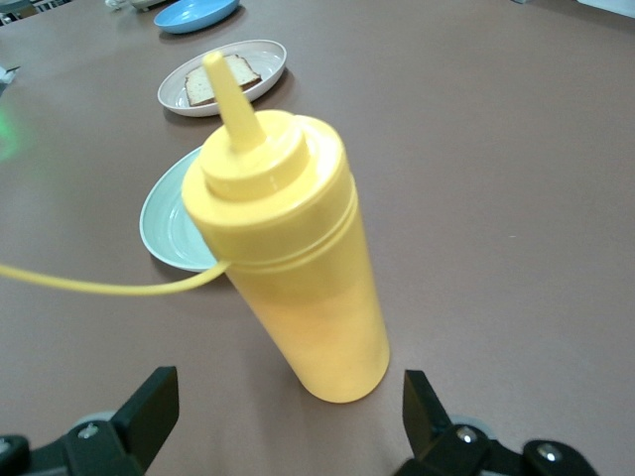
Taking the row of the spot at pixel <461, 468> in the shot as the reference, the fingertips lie above it.
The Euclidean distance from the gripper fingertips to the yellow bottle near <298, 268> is 5.8cm.
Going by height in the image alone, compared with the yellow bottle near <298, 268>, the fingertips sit lower.
